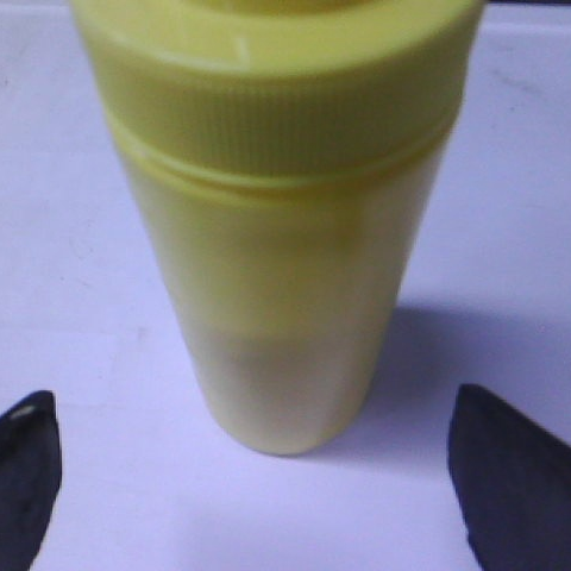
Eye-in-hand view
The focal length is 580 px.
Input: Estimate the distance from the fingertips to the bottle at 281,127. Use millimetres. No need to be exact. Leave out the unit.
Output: 60
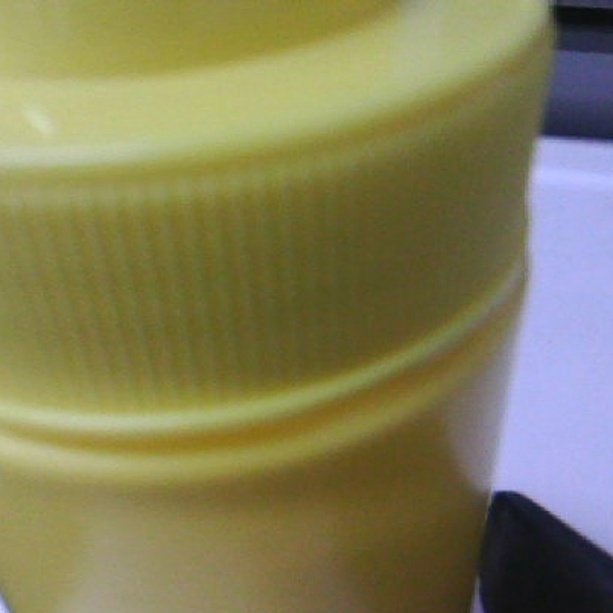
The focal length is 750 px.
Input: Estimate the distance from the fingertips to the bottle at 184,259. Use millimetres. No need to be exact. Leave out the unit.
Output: 77
